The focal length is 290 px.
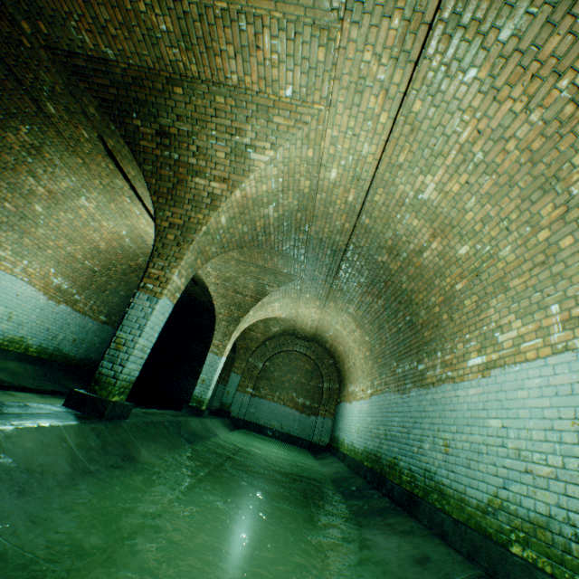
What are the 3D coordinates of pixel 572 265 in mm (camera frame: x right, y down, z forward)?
(2539, -215, 2600)

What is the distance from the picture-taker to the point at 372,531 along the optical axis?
3.73m

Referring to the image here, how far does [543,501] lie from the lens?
7.79 feet

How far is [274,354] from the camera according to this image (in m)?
14.2

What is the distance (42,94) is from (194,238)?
3423mm

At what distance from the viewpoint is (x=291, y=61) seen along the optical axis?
3379 mm

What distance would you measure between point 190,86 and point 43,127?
3.67 metres

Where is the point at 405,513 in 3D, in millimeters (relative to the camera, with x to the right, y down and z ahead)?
(1636, 3151, 4074)

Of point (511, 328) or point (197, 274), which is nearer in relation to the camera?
point (511, 328)

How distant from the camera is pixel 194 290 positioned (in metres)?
12.1

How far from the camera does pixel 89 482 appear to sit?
258 centimetres

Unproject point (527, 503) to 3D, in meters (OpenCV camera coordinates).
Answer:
(2.07, 1.85, 2.51)

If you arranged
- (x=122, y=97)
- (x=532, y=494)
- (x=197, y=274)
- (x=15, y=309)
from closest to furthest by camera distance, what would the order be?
(x=532, y=494), (x=122, y=97), (x=15, y=309), (x=197, y=274)

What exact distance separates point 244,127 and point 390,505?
6.14m

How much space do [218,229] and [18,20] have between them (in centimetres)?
360

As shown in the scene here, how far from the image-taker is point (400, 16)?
2680 millimetres

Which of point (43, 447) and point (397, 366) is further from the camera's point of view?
point (397, 366)

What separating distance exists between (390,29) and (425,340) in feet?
14.7

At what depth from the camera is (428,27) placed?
8.84ft

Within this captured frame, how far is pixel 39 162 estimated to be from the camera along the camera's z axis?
6.14m

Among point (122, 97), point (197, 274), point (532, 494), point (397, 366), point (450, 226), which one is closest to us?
point (532, 494)

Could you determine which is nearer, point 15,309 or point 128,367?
point 128,367

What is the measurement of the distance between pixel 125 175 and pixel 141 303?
3403 millimetres
